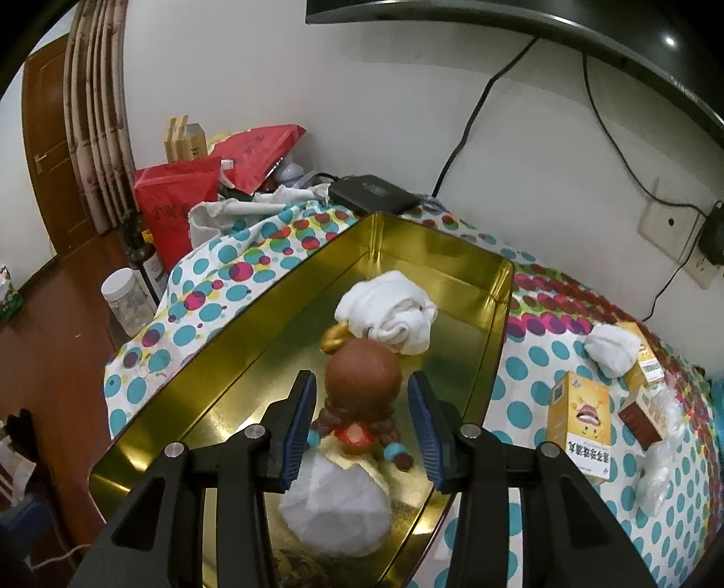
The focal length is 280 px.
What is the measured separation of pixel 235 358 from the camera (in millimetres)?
177

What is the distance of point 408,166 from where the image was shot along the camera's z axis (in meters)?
0.404

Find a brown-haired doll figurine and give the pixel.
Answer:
(362, 389)

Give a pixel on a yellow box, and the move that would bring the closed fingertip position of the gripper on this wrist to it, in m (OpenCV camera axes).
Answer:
[579, 420], offset (0.157, 0.045, 0.013)

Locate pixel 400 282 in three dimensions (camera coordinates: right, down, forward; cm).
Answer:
(2.9, -1.8, 20.6)

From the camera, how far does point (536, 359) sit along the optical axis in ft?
0.721

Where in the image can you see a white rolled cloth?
(389, 311)

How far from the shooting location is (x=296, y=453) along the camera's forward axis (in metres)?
0.078

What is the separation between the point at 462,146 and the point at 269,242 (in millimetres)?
296

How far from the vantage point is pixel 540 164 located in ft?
0.908

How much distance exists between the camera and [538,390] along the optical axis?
0.196 metres

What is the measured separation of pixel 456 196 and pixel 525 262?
144mm

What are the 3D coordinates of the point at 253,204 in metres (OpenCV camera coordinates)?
(-0.150, -0.142, 0.348)

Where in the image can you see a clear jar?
(121,299)

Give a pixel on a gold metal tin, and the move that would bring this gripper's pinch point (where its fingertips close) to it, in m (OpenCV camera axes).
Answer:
(272, 343), offset (-0.071, -0.008, 0.082)

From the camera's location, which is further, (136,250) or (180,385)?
(136,250)

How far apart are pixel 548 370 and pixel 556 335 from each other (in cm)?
5.5

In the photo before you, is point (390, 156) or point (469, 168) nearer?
point (469, 168)

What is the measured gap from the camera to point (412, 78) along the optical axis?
0.305m

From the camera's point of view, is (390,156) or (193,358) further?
(390,156)

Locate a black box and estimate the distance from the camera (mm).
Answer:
(371, 192), 392 mm

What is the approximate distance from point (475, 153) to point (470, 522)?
1.353 ft

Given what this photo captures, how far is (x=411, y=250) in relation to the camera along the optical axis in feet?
0.942
